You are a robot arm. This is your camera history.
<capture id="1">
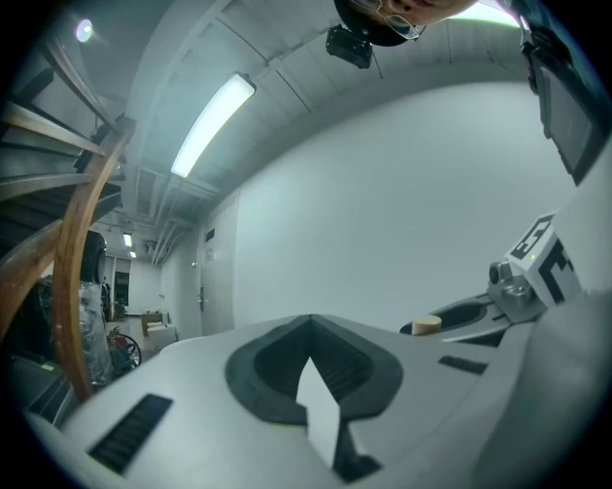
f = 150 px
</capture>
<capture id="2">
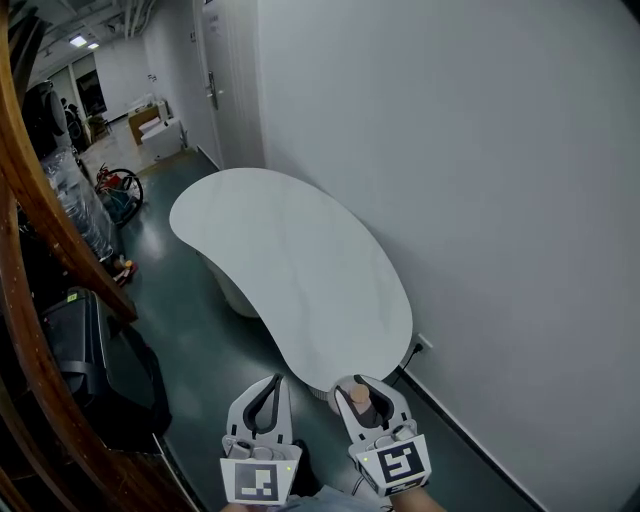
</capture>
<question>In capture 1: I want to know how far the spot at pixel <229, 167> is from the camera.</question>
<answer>About 1356 mm</answer>
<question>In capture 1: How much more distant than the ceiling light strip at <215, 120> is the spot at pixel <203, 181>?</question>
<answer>About 585 mm</answer>
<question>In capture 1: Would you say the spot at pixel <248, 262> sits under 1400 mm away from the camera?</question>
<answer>Yes</answer>
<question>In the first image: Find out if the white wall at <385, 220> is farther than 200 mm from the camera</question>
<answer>Yes</answer>
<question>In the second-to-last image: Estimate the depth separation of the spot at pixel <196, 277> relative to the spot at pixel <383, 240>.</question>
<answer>About 898 mm</answer>
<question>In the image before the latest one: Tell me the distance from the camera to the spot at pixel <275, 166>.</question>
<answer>About 988 mm</answer>
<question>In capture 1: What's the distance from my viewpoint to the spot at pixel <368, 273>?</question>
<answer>About 538 mm</answer>
